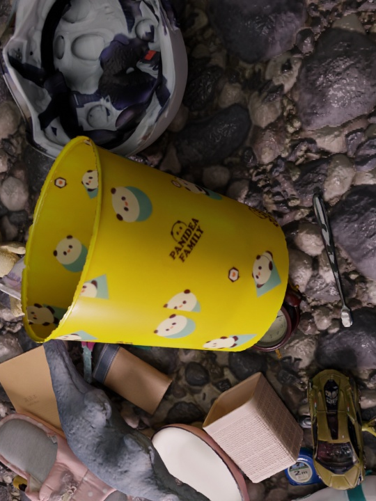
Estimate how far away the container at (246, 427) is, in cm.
89.2
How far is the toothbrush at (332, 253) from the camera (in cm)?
82.7
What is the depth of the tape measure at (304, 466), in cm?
91.6
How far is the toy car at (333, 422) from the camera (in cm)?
85.3
